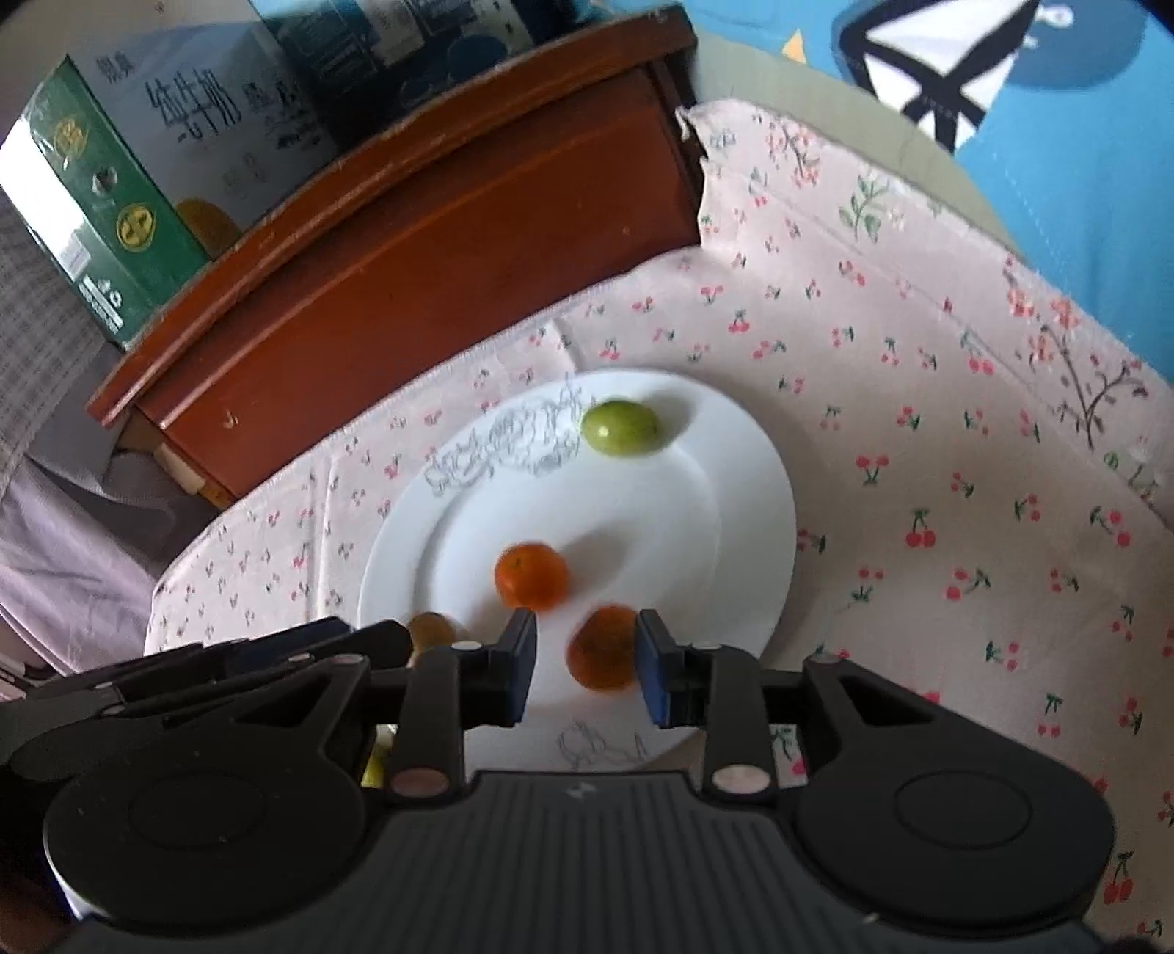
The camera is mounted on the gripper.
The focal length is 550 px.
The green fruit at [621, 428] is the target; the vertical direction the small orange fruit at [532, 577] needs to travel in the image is up.
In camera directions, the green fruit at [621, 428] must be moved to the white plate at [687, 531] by 2.5 centimetres right, 4.4 centimetres down and 2.1 centimetres back.
